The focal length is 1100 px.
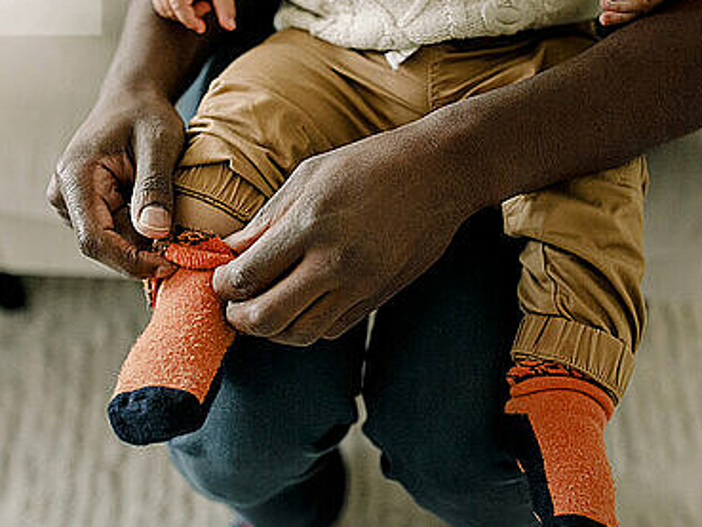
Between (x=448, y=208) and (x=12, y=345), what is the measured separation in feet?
2.44

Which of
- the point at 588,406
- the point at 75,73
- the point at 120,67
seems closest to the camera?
the point at 588,406

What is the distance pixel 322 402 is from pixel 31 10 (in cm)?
52

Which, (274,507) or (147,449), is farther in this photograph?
(147,449)

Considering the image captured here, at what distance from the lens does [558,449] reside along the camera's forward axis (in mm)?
716

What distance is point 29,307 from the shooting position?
134 centimetres

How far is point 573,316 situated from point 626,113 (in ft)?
0.49

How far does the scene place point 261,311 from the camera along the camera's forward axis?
72 cm

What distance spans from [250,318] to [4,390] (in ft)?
2.12

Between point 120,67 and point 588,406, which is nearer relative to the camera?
point 588,406

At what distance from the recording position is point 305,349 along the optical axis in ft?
2.67

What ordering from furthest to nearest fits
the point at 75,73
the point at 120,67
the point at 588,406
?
1. the point at 75,73
2. the point at 120,67
3. the point at 588,406

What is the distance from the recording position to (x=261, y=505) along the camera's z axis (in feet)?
3.18

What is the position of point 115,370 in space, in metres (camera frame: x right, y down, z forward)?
(-0.27, 0.12, 1.28)

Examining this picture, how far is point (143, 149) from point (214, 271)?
0.11 m

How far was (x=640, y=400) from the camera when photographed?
124 cm

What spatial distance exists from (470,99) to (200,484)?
0.39m

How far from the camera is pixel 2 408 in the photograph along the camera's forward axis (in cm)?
125

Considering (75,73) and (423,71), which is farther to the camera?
(75,73)

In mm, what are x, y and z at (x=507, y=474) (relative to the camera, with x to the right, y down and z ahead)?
(117, 159, 821)

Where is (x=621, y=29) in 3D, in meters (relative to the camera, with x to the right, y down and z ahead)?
(0.20, -0.17, 0.79)

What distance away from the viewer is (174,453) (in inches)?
35.3

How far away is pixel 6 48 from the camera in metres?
1.06
